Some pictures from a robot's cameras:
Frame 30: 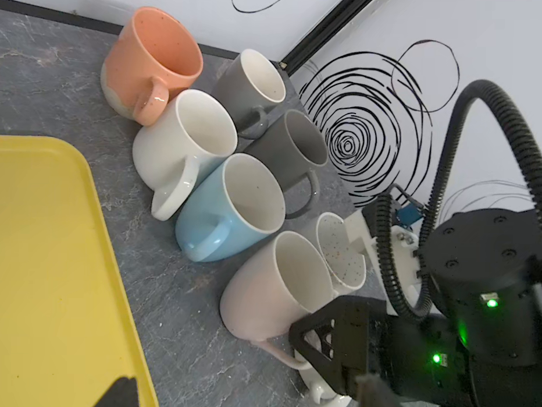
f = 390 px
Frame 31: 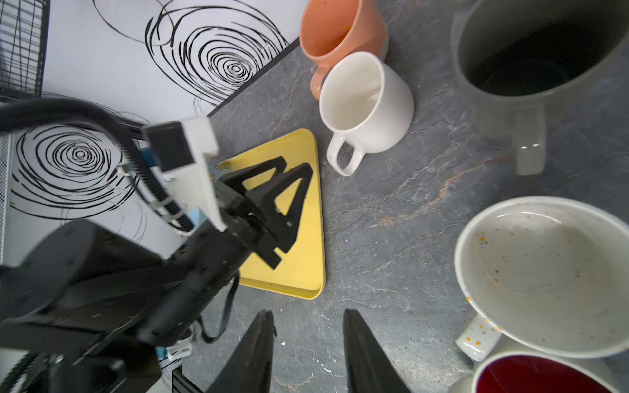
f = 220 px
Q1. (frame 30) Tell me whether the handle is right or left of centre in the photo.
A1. left

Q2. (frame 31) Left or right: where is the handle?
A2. right

